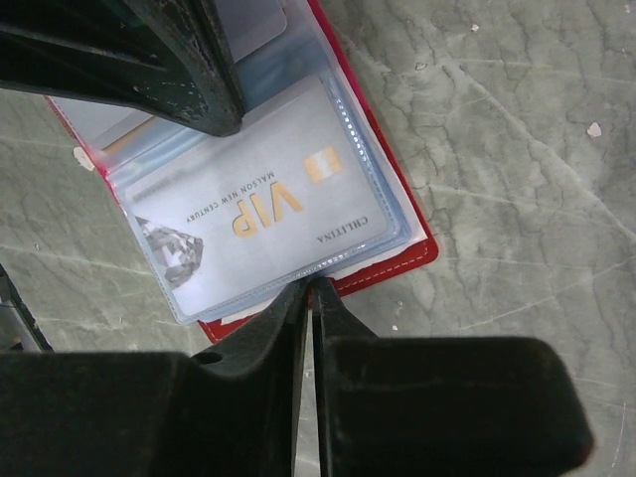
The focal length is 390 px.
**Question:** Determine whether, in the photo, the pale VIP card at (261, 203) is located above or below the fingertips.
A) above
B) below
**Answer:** A)

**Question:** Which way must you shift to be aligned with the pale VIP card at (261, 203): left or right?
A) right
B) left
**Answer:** B)

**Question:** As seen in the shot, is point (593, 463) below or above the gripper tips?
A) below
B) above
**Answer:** A)

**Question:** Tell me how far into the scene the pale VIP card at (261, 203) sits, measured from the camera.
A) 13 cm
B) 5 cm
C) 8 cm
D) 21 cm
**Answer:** A)

